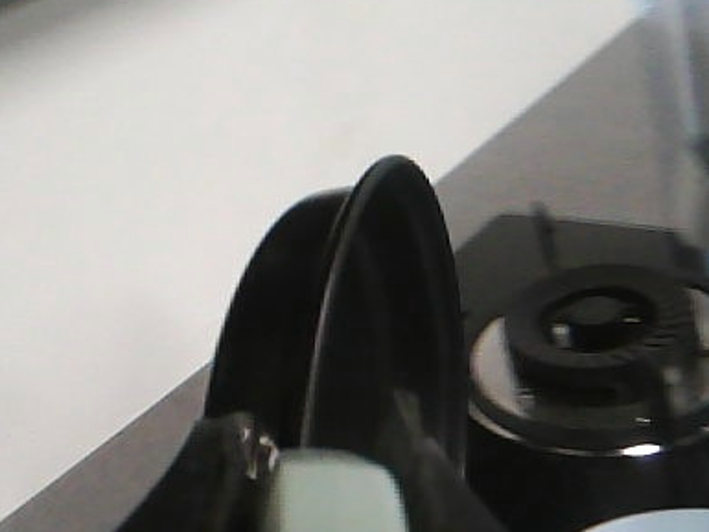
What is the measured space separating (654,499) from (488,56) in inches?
21.17

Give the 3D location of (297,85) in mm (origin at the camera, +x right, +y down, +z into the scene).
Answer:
(-45, -141, 708)

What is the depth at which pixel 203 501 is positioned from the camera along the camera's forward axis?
0.094 metres

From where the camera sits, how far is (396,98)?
79.4 cm

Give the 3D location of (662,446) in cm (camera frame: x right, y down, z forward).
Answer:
(15.8, 9.3, 47.1)

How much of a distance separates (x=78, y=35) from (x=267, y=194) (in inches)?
7.50

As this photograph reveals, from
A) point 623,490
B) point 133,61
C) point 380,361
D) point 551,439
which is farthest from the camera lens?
point 133,61

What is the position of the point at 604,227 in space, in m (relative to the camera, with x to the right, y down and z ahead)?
(0.194, -0.030, 0.712)

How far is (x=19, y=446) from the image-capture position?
1.893 ft

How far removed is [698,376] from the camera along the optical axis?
48.8cm

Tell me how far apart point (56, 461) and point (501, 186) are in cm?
45.4

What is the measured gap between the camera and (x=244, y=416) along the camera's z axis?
0.406ft

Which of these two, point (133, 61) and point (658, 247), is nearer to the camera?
point (133, 61)

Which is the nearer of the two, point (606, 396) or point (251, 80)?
point (606, 396)

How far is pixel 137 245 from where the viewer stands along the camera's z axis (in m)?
0.621

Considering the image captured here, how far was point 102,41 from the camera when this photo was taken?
583mm

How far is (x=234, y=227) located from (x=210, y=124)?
8.0cm

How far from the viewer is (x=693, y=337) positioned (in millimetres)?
506

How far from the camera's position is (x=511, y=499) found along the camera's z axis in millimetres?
477

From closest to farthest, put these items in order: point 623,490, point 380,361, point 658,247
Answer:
1. point 380,361
2. point 623,490
3. point 658,247

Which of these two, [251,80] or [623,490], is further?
[251,80]

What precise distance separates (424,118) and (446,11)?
99 mm

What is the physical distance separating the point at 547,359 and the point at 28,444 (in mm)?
335
